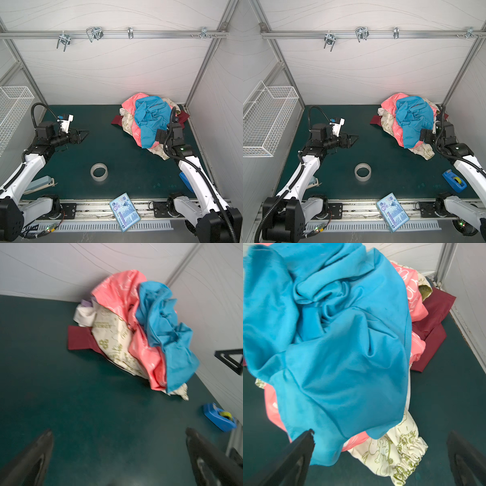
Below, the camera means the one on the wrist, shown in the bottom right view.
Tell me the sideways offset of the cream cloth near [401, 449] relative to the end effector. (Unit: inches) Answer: Right 2 in
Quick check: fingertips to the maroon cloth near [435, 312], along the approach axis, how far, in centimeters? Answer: 33 cm
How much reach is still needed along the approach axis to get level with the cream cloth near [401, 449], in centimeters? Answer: 9 cm
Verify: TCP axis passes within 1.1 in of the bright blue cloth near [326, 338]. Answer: No
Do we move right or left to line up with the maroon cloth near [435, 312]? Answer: Right
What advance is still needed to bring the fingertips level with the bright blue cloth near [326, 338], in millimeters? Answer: 99 mm
